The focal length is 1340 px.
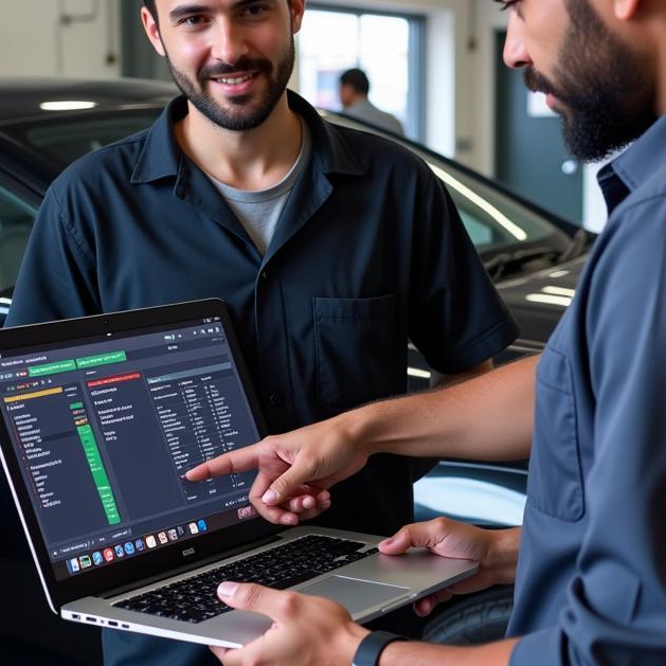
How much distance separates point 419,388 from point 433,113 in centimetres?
1150

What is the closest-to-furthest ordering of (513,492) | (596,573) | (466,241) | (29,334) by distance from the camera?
1. (596,573)
2. (29,334)
3. (466,241)
4. (513,492)

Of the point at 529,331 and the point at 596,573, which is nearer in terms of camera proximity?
the point at 596,573

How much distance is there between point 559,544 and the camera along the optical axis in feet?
3.33

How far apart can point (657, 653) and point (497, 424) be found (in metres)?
0.73

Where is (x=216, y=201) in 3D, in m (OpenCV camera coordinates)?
(-0.14, -0.16, 1.64)

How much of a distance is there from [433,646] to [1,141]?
1.79 meters

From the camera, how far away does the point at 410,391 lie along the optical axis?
2.34 metres

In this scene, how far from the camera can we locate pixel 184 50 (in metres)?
1.68

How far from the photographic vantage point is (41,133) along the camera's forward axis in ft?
8.68

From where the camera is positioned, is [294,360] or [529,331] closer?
[294,360]

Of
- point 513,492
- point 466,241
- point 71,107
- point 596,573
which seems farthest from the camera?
point 71,107

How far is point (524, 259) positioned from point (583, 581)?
214 cm

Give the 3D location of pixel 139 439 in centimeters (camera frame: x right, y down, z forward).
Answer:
(-21, 12, 150)

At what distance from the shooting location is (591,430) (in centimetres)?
97

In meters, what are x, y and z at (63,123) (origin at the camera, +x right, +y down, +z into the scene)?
(-0.55, -0.43, 2.72)

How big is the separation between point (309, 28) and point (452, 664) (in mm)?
11185

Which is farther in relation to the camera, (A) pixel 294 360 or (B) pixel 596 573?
(A) pixel 294 360

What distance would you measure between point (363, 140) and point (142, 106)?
4.12 feet

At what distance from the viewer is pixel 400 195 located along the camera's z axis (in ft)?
5.64

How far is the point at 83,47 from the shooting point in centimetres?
941

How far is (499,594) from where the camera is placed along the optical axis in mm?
2214

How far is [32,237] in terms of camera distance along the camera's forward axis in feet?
5.56
